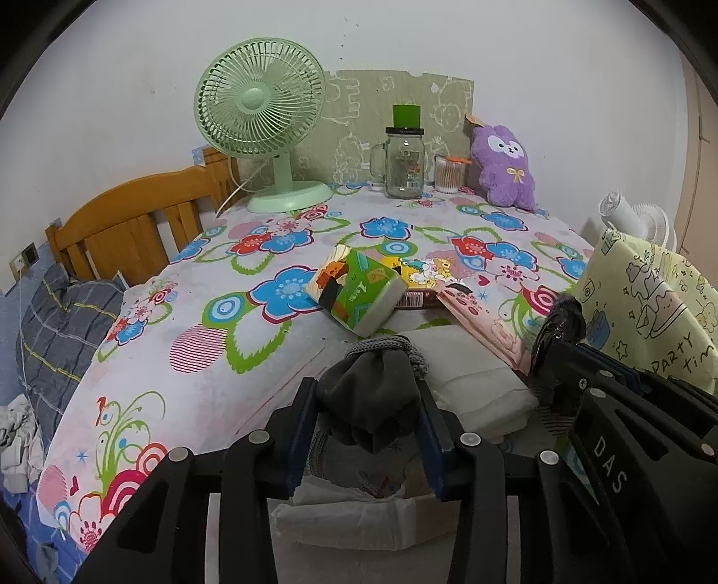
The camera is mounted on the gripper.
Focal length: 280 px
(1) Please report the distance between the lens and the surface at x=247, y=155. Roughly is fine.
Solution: 0.37 m
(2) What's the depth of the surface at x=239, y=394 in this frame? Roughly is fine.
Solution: 0.17 m
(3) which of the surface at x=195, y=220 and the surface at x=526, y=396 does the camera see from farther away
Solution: The surface at x=195, y=220
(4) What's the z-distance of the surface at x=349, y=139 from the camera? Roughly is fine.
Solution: 0.53 m
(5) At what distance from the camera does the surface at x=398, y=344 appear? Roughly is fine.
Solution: 0.13 m
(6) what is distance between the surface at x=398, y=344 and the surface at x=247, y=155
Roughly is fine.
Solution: 0.41 m
